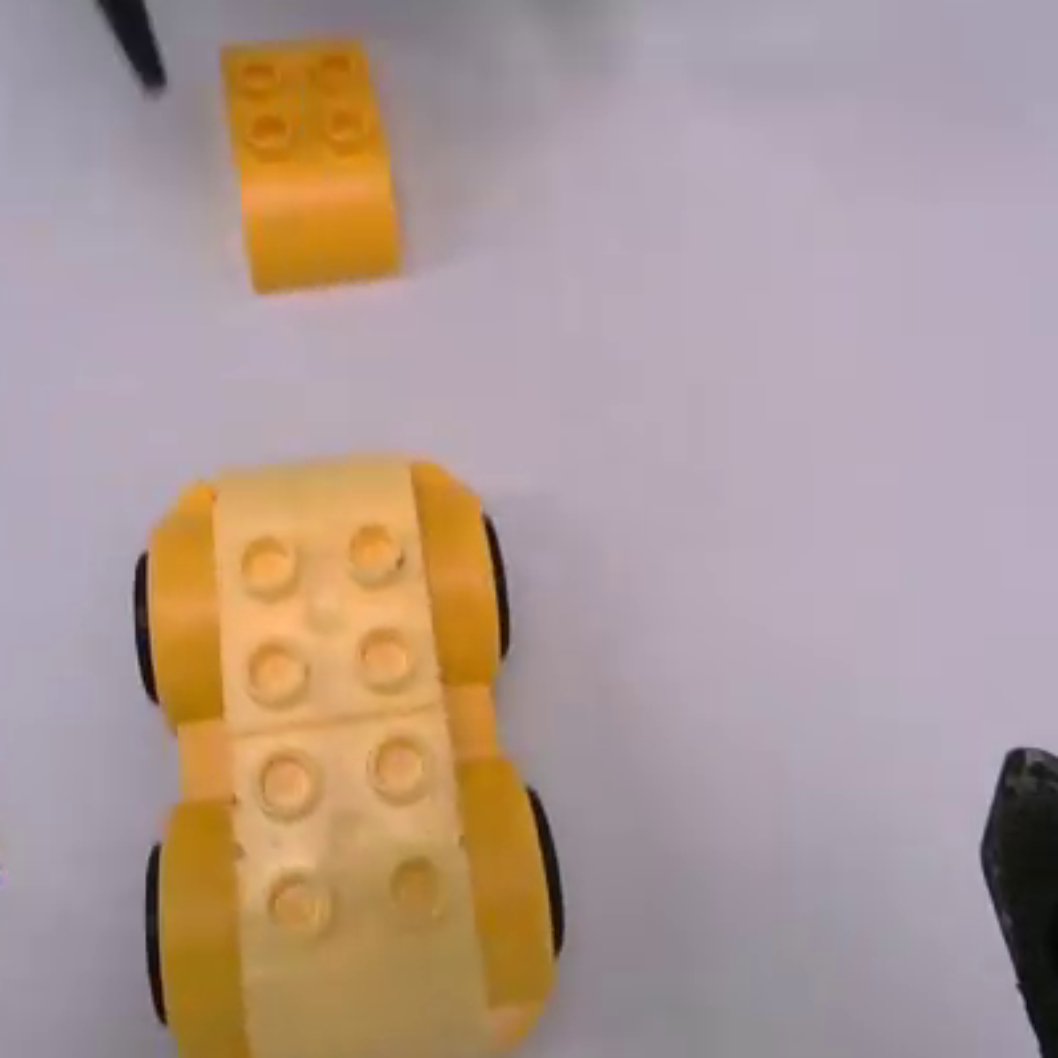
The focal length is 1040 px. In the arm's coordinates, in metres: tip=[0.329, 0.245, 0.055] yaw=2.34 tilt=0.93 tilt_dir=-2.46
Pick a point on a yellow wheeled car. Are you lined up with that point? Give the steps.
Yellow wheeled car: at (340, 770)
Where the gripper would land if lowered vertically: (440, 865)
Gap right in the image: about -0.014 m
Gap up in the image: about 0.012 m
Image right, in the arm's axes = (cos(yaw), sin(yaw)) = (cos(2.34), sin(2.34)) = (-0.696, 0.718)
Image up, in the arm's axes = (-sin(yaw), cos(yaw)) = (-0.718, -0.696)
Move = gap right * image right + gap up * image up = -0.014 * (-0.696, 0.718) + 0.012 * (-0.718, -0.696) = (0.001, -0.018) m
Target = tip + move = (0.329, 0.245) + (0.001, -0.018) = (0.330, 0.227) m
Length of the move = sqrt(0.001^2 + (-0.018)^2) = 0.018 m
Lined up (within 0.02 m)? 0.018 < 0.02, so yes
